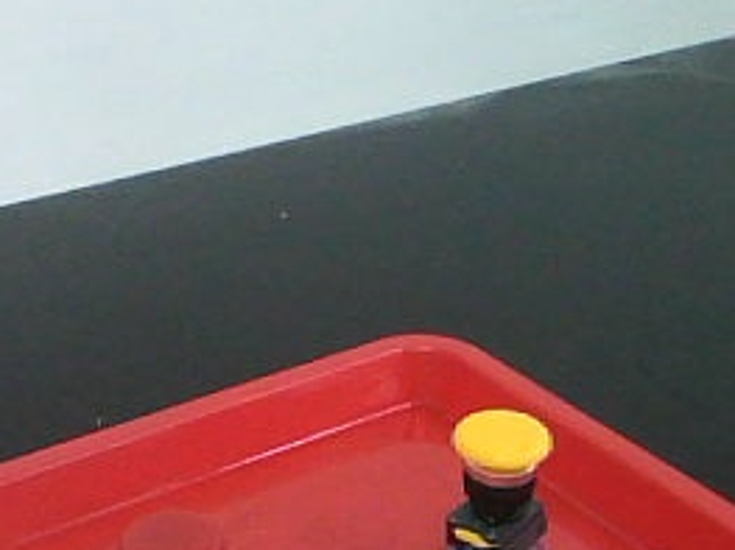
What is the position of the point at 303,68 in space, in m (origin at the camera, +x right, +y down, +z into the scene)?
(-0.049, -0.159, 1.064)

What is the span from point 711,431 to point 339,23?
496mm

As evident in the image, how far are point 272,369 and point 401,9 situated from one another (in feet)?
1.441

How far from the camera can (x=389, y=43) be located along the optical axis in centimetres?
110.3

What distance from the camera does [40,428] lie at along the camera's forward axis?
0.695 metres

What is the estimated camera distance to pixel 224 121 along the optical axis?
104.1 centimetres

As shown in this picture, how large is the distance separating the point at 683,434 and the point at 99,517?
29.1 centimetres

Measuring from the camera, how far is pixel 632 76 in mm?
1216

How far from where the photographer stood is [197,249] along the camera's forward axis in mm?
894

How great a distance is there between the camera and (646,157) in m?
1.041

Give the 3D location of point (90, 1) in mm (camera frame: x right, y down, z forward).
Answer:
(-190, -189, 943)

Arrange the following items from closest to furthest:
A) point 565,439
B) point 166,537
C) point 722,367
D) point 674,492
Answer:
1. point 166,537
2. point 674,492
3. point 565,439
4. point 722,367

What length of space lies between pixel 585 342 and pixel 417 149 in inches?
12.49

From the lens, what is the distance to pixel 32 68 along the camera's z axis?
3.075 feet

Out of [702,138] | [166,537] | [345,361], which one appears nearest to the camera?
[166,537]

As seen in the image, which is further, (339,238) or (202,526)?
(339,238)

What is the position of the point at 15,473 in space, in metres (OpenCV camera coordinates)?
(-0.156, 0.088, 0.600)

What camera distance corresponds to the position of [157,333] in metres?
0.789

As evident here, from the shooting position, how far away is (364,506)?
0.631 metres

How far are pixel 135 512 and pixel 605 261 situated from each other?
1.247 ft

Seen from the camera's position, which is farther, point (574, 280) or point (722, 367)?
point (574, 280)

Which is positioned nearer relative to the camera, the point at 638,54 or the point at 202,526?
the point at 202,526

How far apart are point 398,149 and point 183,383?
378mm
